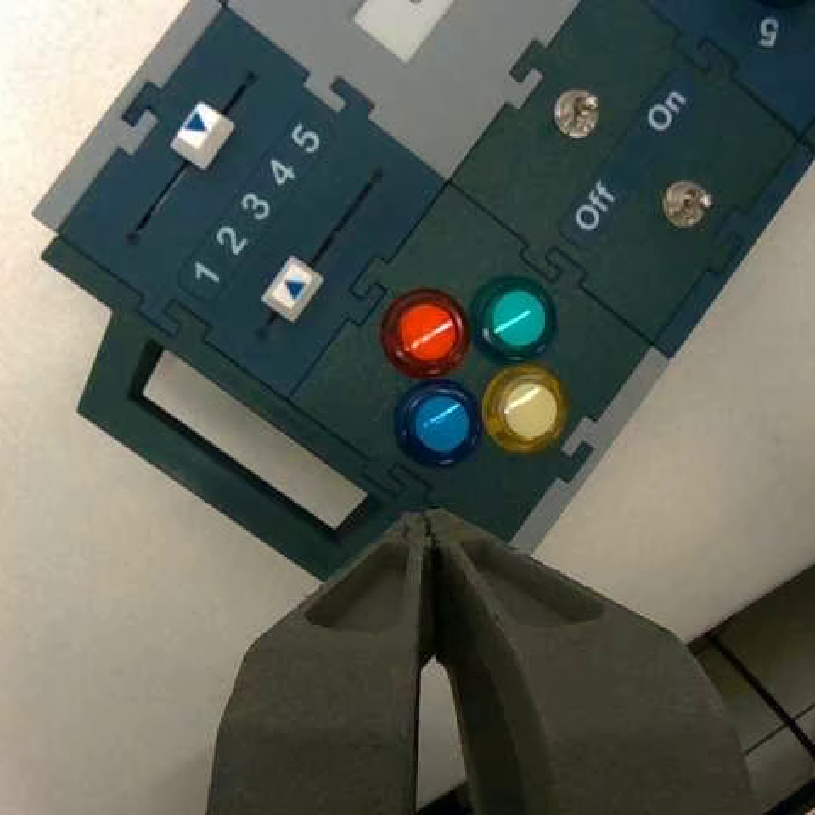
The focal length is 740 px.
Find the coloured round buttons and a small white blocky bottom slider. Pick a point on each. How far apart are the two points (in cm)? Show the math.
Coloured round buttons: at (425, 333), depth ≈ 26.3 cm
Small white blocky bottom slider: at (292, 291), depth ≈ 26.0 cm
Offset across the image ≈ 4.9 cm
Depth offset = 26.3 - 26.0 = 0.3 cm
Distance = √(offset across the image² + depth offset²) = √(4.9² + 0.3²) = 4.9 cm
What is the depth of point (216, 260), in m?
0.26
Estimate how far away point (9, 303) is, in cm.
33.7
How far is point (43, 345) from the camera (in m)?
0.34
